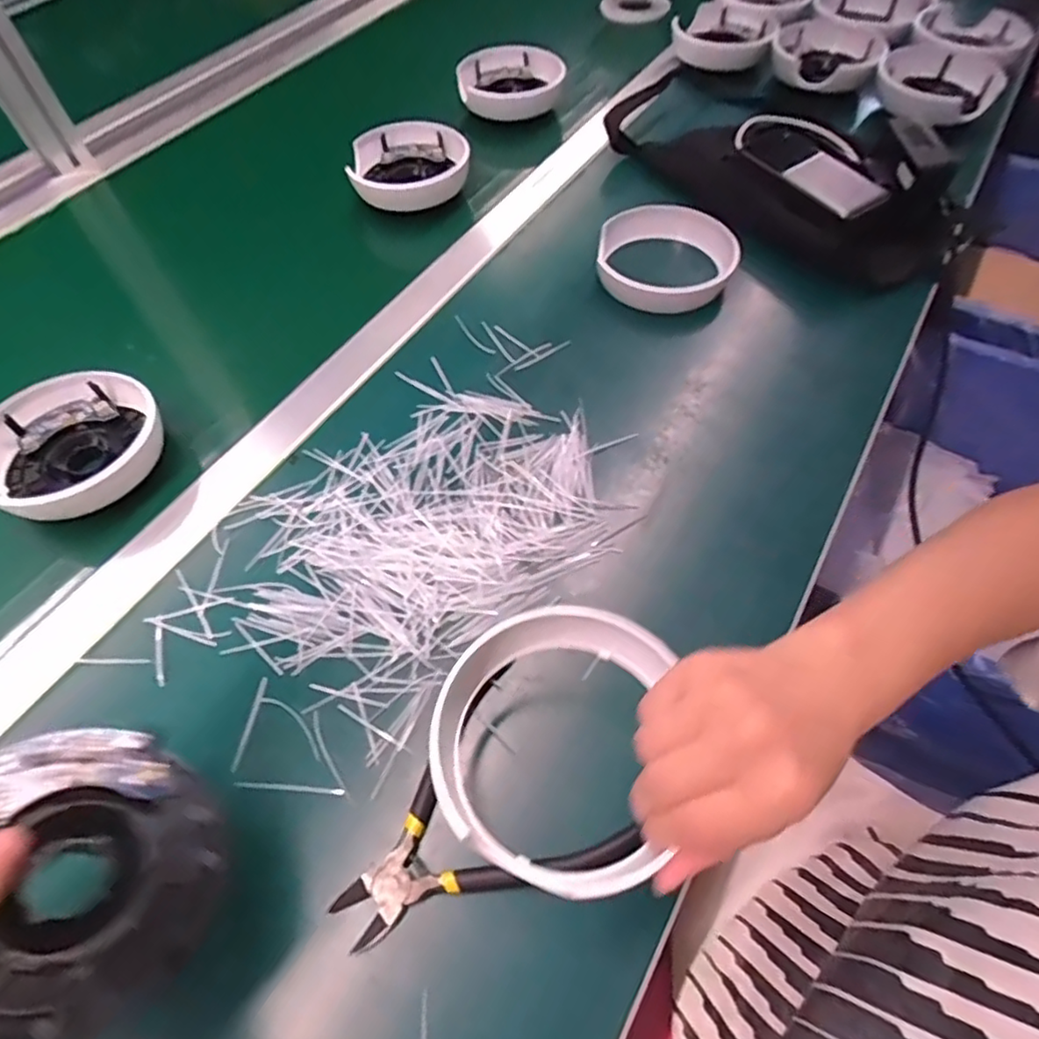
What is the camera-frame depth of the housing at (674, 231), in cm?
52.6
